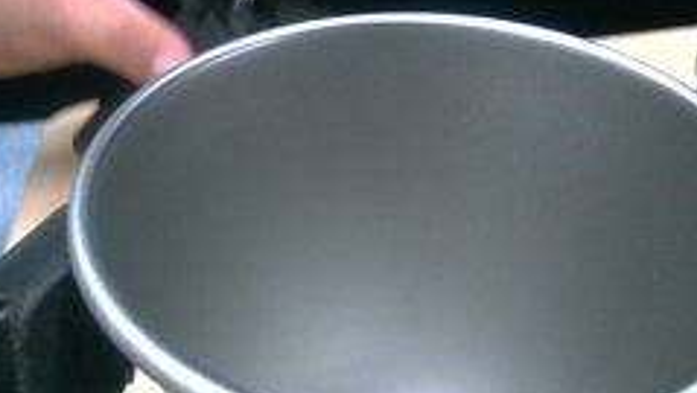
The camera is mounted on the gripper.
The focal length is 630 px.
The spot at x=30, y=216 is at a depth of 0.28m.
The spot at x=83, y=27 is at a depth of 0.23m.
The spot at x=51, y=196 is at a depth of 0.29m.
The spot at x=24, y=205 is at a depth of 0.28m.
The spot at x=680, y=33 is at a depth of 0.41m.
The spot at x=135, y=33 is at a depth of 0.22m.
